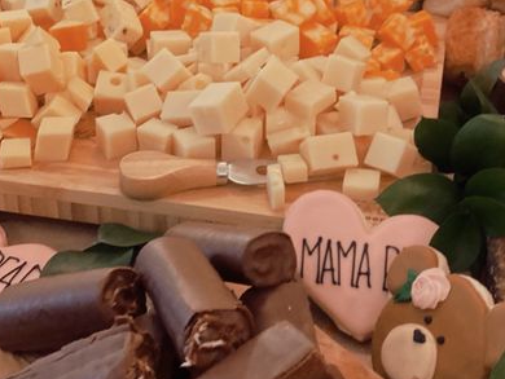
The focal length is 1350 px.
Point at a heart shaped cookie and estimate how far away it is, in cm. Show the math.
Position in the image: (348, 256)
Endpoints: (321, 192), (372, 333)
Apparent span = sqrt((372 - 321)^2 + (333 - 192)^2) = 150 px
Actual span ≈ 6.8 cm
Distance from the camera = focal length * actual span / apparent span = 1350 * 6.8 / 150 = 61.2 cm
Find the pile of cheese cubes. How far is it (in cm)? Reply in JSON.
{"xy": [134, 67], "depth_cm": 72.0}
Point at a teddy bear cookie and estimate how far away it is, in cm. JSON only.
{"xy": [442, 330], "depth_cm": 56.5}
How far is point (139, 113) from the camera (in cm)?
67.9
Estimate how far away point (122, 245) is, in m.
0.629
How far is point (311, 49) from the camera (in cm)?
72.5
